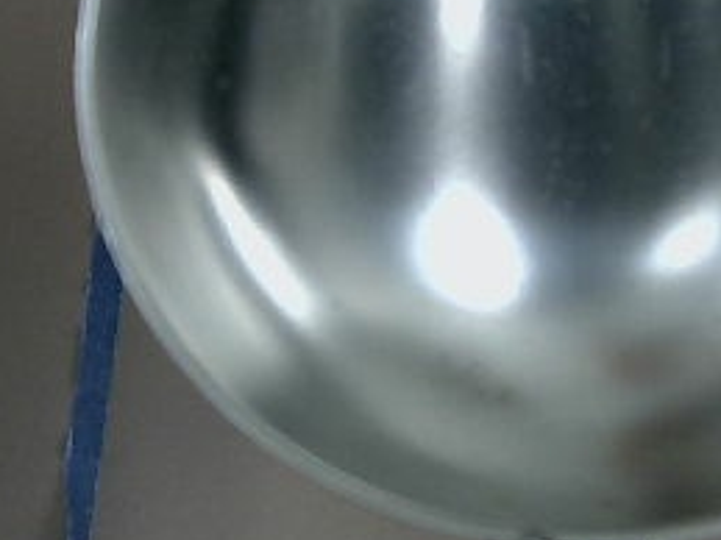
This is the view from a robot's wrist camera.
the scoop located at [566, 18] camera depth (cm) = 13.8
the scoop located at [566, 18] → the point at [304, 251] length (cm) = 3.9
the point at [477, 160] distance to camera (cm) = 13.2
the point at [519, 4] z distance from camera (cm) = 13.9
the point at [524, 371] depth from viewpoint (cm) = 12.5
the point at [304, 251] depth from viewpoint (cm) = 12.8
